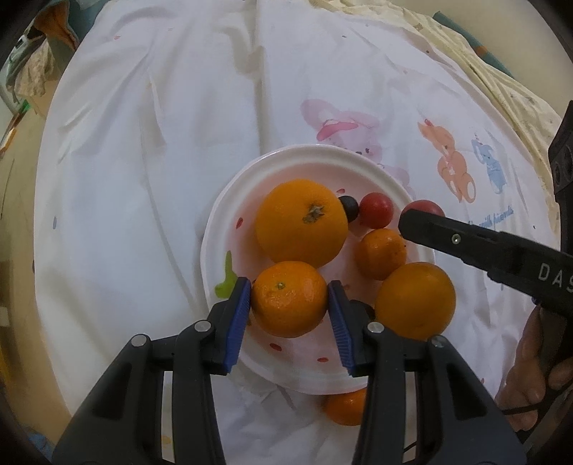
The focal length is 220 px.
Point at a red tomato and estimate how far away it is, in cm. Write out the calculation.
Location: (376, 209)
Opposite edges: (374, 229), (378, 192)
Span in the image = sqrt((378 - 374)**2 + (229 - 192)**2) = 37 px
Physical span ~ 3.0 cm
Depth = focal length * physical span / span in the image = 220 * 3.0 / 37 = 17.8 cm
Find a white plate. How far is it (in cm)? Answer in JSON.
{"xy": [222, 215], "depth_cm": 14.5}
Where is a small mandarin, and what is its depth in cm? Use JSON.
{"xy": [381, 252], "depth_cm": 15.6}
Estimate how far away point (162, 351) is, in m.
0.06
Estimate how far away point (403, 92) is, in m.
0.26
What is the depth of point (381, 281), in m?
0.18
